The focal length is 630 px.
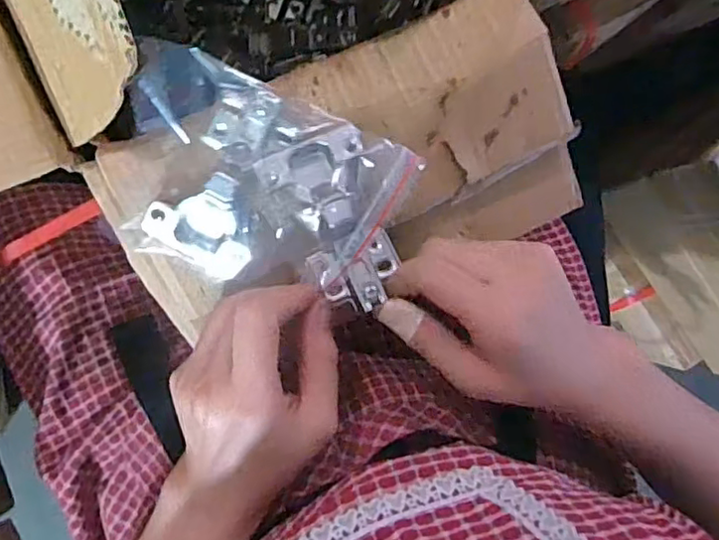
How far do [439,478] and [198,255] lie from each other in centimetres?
17.7

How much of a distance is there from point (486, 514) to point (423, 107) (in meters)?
0.220

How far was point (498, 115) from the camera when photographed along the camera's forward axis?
1.228ft

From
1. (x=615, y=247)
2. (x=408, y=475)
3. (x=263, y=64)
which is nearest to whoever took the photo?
(x=408, y=475)

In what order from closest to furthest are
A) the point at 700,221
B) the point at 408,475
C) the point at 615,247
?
the point at 408,475, the point at 700,221, the point at 615,247

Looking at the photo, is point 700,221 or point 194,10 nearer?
point 194,10

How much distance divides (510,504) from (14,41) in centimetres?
35.5

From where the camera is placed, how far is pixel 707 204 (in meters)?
0.638

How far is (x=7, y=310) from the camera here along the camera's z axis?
482 mm

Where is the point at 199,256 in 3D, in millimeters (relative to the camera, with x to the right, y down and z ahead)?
(-90, -8, 354)

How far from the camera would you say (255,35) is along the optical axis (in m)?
0.516

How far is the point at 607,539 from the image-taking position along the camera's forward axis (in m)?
0.272

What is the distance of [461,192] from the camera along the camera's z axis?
382 millimetres

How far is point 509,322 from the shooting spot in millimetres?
319

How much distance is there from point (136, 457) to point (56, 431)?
68 millimetres

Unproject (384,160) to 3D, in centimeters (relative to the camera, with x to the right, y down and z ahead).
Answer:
(1.4, -5.9, 33.7)

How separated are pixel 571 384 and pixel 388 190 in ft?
0.469

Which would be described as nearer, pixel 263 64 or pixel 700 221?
pixel 263 64

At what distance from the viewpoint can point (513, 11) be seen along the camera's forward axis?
0.364 meters

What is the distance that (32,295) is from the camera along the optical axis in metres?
0.477

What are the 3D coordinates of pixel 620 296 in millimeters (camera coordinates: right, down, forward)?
(351, 35, 850)

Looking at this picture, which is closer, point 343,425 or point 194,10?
point 343,425

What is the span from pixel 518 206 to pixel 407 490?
0.624 ft
